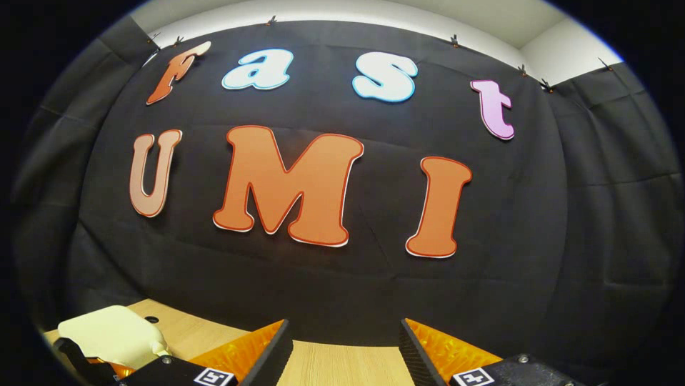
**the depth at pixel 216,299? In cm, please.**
It's roughly 53.7 cm from the lens.

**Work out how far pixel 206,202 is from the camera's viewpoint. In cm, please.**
Depth: 54.1 cm.

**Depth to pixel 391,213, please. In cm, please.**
I'd estimate 55.6 cm.

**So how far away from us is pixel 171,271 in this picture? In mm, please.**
Around 528 mm.

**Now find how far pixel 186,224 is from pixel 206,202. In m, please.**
They're about 0.103 m apart.

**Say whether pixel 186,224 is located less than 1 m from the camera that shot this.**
Yes

